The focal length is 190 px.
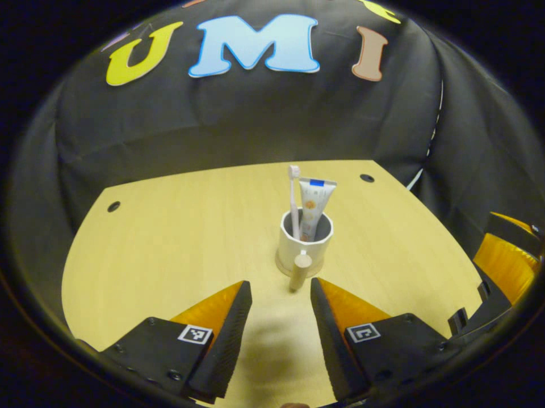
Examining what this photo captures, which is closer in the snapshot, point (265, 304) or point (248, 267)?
point (265, 304)

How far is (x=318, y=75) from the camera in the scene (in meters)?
0.43

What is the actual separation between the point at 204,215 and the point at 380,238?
0.47 metres

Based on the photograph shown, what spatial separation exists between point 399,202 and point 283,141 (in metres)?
0.48

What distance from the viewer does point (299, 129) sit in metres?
0.57

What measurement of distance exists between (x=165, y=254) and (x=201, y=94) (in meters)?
0.52

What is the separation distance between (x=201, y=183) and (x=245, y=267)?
0.37 metres

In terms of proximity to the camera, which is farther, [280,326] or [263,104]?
[263,104]

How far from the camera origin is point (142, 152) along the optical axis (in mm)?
505

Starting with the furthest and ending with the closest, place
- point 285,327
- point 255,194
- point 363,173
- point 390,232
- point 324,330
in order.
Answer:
1. point 363,173
2. point 255,194
3. point 390,232
4. point 285,327
5. point 324,330

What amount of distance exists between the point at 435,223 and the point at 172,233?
819 millimetres

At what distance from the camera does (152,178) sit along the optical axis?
0.59 meters

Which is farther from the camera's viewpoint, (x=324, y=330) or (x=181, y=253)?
(x=181, y=253)

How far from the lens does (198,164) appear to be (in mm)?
595

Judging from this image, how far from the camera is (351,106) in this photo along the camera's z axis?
502 millimetres

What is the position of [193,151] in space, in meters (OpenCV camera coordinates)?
(-0.272, -0.206, 0.556)

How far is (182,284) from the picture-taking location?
305mm

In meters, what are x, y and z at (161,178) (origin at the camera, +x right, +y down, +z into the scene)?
(-0.436, -0.117, 0.612)

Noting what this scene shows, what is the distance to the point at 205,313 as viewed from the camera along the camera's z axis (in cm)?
8.6

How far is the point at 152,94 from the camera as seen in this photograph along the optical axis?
375 mm

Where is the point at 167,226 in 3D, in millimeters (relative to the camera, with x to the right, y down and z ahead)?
(-285, 67, 428)

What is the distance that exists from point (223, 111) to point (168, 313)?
614mm

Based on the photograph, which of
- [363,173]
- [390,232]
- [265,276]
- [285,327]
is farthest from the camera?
[363,173]
